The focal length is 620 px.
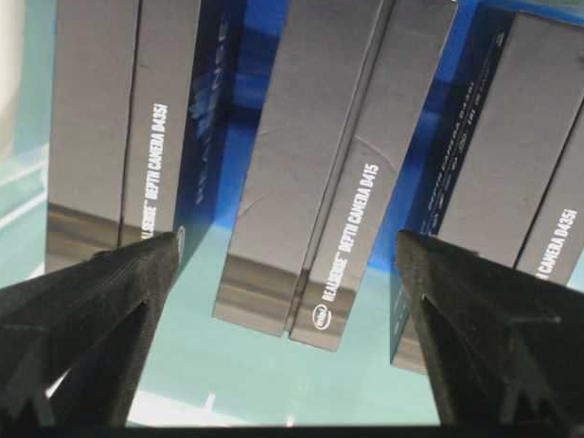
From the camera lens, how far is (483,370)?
120mm

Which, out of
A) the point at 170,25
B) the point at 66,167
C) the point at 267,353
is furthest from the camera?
the point at 267,353

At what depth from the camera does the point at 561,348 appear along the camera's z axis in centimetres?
8.2

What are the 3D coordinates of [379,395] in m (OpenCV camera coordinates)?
(0.055, 0.112, 0.390)

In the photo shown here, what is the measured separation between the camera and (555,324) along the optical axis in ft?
0.29

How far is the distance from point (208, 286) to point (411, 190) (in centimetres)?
13.5

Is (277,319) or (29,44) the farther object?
(29,44)

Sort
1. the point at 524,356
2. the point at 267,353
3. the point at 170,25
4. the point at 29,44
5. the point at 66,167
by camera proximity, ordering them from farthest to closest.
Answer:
1. the point at 267,353
2. the point at 29,44
3. the point at 66,167
4. the point at 170,25
5. the point at 524,356

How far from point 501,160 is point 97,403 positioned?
159mm

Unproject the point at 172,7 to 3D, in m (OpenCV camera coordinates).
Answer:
(-0.042, -0.074, 0.216)

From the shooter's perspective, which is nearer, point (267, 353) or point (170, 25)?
point (170, 25)

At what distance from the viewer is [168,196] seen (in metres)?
0.24

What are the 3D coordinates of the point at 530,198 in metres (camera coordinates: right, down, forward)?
(0.085, -0.007, 0.220)

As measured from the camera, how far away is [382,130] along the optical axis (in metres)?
0.22

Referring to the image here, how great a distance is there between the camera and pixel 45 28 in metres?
0.29

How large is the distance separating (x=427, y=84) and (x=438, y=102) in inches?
3.66

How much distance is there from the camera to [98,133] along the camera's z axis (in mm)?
235

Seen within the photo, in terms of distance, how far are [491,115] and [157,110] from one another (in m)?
0.12

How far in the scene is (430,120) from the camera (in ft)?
1.00

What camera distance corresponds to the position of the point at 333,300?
246mm

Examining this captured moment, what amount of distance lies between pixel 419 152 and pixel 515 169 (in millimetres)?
96

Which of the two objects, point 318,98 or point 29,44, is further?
point 29,44

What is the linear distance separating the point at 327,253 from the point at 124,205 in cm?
8.3
